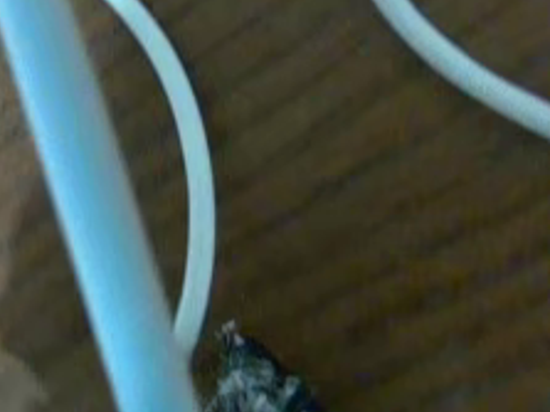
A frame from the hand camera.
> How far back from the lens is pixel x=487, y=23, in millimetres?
Roughly 91 millimetres from the viewpoint.
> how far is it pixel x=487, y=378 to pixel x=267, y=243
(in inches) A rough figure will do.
The distance is about 1 inch.
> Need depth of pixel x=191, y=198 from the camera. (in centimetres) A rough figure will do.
Maybe 10 centimetres.
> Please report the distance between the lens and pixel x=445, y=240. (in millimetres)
95 millimetres.
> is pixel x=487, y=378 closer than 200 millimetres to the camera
Yes.
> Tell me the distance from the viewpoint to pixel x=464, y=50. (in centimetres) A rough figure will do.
Approximately 9 centimetres.
